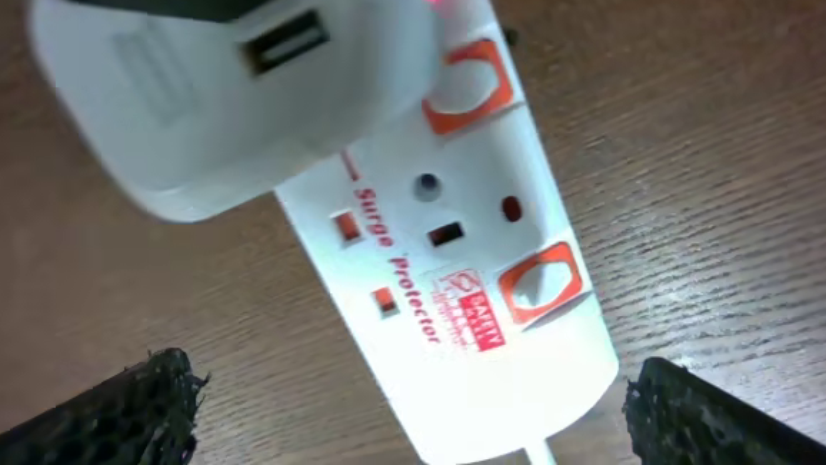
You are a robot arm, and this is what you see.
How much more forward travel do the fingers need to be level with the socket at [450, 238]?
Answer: 1.2 in forward.
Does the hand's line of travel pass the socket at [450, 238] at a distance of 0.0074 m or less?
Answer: nope
